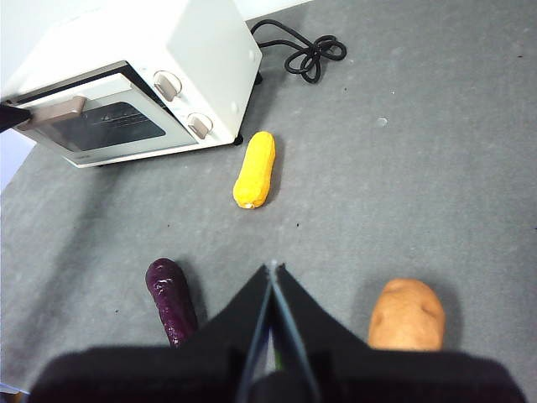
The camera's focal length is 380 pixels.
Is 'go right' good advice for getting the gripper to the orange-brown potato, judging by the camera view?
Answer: yes
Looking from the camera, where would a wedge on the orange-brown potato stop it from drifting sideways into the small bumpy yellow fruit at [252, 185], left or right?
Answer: left
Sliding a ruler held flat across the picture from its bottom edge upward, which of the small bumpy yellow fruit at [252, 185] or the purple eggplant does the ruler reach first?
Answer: the purple eggplant
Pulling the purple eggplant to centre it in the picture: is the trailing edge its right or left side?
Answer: left
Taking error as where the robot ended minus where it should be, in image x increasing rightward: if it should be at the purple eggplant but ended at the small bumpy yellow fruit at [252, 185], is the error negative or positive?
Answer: positive
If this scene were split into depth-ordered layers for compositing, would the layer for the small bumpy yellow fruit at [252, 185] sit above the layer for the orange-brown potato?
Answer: no
